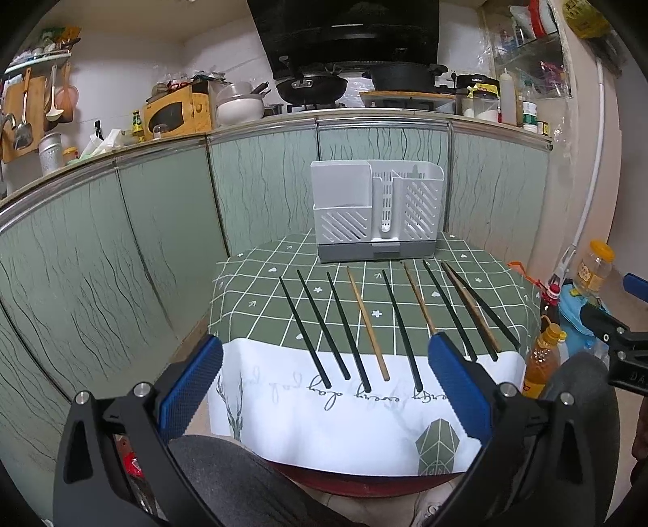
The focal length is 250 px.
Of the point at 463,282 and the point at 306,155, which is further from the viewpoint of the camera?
the point at 306,155

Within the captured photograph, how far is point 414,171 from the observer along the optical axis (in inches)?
18.08

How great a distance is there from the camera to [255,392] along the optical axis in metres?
0.252

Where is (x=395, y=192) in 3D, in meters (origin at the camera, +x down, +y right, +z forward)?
(-0.136, 0.127, 0.415)

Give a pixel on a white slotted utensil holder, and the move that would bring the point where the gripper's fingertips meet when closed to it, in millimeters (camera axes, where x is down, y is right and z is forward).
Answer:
(377, 211), offset (-139, 97, 306)

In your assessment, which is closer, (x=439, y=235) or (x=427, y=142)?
(x=439, y=235)

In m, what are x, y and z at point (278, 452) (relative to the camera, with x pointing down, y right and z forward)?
(0.179, -0.045, 0.192)

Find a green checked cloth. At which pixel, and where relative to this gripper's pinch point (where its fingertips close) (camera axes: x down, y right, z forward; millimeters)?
(263, 316), offset (36, -89, 228)

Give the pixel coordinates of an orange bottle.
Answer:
(543, 357)

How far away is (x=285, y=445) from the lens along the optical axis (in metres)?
0.197

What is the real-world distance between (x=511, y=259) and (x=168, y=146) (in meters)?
1.348

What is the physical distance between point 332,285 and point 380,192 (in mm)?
183

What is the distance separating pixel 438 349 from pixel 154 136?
1.418 metres

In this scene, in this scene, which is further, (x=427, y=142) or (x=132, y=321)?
(x=427, y=142)

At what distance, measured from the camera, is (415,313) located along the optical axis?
0.343m

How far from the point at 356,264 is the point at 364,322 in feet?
0.526

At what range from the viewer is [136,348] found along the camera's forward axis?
1.837ft

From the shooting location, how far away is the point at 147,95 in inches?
34.98

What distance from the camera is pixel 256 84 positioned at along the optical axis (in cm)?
115.3

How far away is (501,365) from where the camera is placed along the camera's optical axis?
23.9 cm
